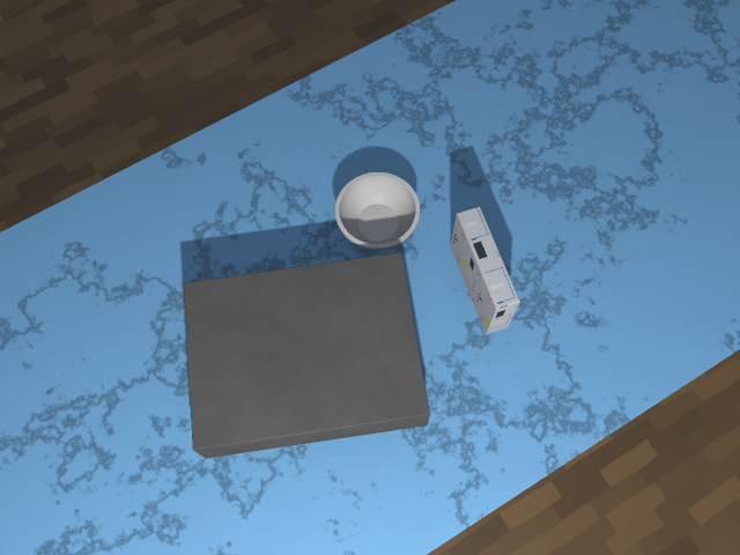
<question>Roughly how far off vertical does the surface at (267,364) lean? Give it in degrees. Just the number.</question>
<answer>90</answer>
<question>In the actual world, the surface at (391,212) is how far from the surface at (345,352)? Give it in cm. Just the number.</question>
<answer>18.7</answer>
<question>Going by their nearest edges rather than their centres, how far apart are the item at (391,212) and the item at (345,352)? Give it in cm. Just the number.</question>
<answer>1.5</answer>
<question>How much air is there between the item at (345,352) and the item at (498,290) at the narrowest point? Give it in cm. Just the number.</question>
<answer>6.1</answer>
